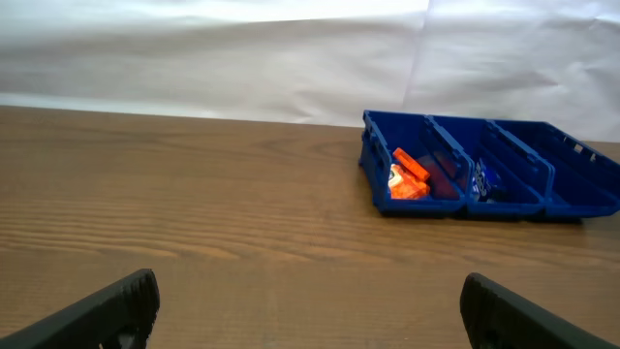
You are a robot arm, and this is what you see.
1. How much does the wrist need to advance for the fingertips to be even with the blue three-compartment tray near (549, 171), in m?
It's 0.278 metres.
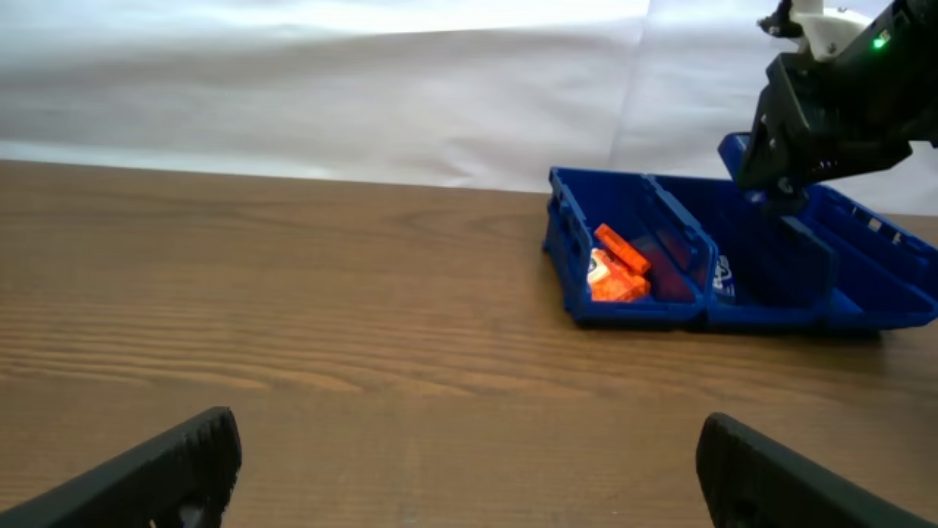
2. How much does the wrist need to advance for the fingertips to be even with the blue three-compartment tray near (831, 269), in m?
It's 0.276 metres.
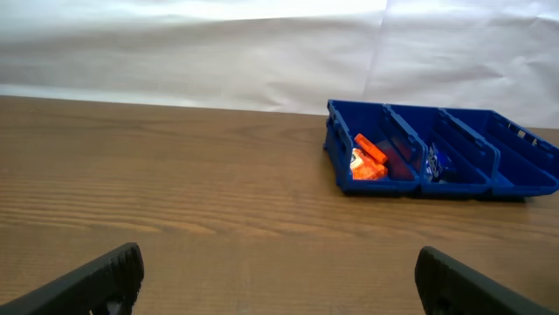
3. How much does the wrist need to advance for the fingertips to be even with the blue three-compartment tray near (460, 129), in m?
It's 0.344 metres.
